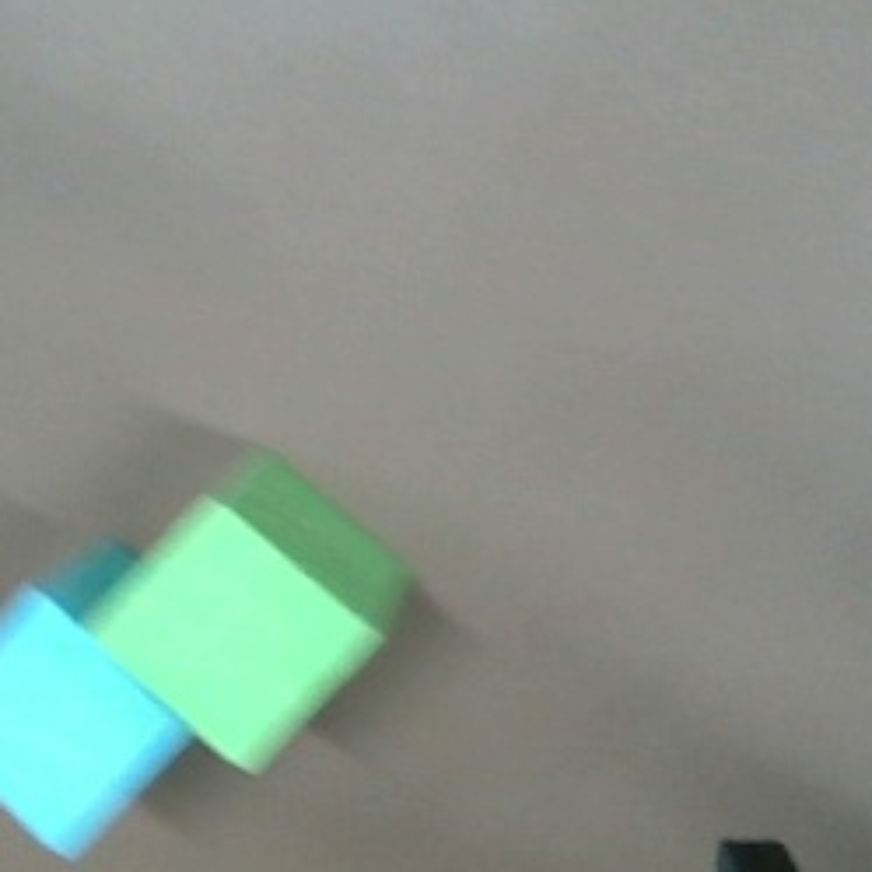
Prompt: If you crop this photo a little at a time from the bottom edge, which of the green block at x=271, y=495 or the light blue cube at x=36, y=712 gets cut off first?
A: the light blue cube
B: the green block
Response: A: the light blue cube

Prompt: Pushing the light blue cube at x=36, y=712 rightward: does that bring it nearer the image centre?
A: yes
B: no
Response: A: yes

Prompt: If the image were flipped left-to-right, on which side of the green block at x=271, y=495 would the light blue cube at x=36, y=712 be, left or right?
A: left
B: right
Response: B: right

